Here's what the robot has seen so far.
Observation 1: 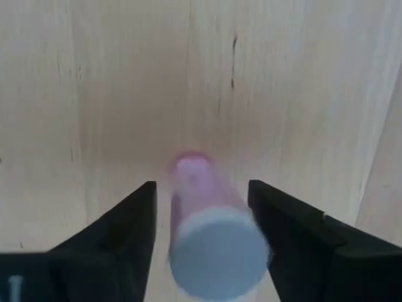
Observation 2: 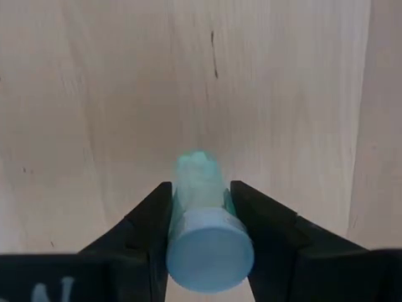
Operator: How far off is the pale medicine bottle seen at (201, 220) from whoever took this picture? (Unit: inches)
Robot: 2.9
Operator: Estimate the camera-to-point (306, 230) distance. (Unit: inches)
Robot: 2.7
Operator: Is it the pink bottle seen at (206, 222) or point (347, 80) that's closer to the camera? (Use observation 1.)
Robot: pink bottle seen at (206, 222)
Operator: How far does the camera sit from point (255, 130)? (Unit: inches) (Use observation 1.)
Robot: 5.0
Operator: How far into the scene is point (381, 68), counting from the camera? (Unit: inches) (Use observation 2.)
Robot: 5.5
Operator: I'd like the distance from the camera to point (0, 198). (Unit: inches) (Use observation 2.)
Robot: 5.5
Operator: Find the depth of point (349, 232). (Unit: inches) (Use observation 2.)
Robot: 6.6
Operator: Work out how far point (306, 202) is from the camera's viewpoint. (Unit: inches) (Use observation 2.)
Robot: 6.3
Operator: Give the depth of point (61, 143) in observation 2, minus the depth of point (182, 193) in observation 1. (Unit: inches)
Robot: 1.5
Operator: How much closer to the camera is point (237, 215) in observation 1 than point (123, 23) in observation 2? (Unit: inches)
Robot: 1.9
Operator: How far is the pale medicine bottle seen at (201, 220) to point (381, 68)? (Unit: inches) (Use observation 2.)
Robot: 5.0
